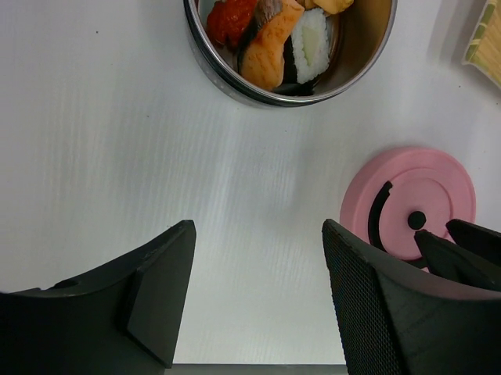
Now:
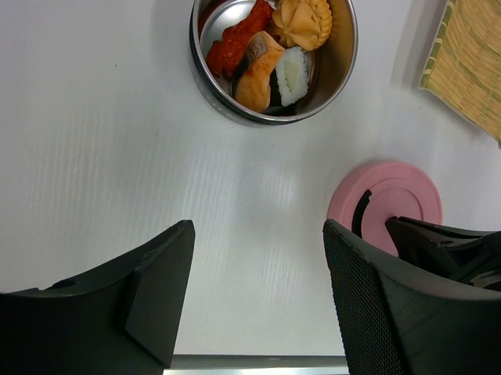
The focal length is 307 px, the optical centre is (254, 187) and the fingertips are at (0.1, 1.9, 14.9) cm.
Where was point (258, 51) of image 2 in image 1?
[270, 11]
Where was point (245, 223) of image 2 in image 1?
[251, 220]
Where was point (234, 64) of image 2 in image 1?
[240, 30]
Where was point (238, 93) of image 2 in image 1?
[244, 67]
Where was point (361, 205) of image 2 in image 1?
[380, 199]
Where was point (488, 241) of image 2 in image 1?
out of view
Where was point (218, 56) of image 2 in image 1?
[220, 20]
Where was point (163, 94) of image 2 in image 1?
[155, 68]
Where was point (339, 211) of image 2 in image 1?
[354, 205]
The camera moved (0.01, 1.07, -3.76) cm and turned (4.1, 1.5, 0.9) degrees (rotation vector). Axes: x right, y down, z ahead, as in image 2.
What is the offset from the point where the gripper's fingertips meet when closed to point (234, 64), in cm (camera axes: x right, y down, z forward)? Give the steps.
Same point in image 1: (240, 30)
Lens distortion: small
Without the rotation = (240, 30) rotated by (-4.1, -1.5, -0.9) degrees = (230, 57)
Disparity in y = 57 - 64 = -7 px, too small to triangulate
Estimated depth ~ 23.1 cm
Right of the camera = (x - centre x) * depth / focal length = (234 - 254) * 23.1 / 307 = -1.5 cm
Down from the camera = (y - centre y) * depth / focal length = (64 - 187) * 23.1 / 307 = -9.3 cm
Offset = (right, down, depth) - fingertips = (-1.5, -9.3, 23.1) - (0.1, 1.9, 14.9) = (-1.6, -11.2, 8.2) cm
If I closed now, would that point be between the fingertips? no
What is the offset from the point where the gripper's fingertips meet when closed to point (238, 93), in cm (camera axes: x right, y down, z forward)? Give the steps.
Same point in image 1: (244, 67)
Lens distortion: small
Without the rotation = (244, 67) rotated by (-4.1, -1.5, -0.9) degrees = (235, 92)
Disparity in x = 235 - 238 = -3 px, too small to triangulate
Estimated depth ~ 23.8 cm
Right of the camera = (x - centre x) * depth / focal length = (238 - 254) * 23.8 / 307 = -1.2 cm
Down from the camera = (y - centre y) * depth / focal length = (93 - 187) * 23.8 / 307 = -7.3 cm
Offset = (right, down, depth) - fingertips = (-1.2, -7.3, 23.8) - (0.1, 1.9, 14.9) = (-1.3, -9.2, 8.9) cm
If I closed now, would that point be between the fingertips? no
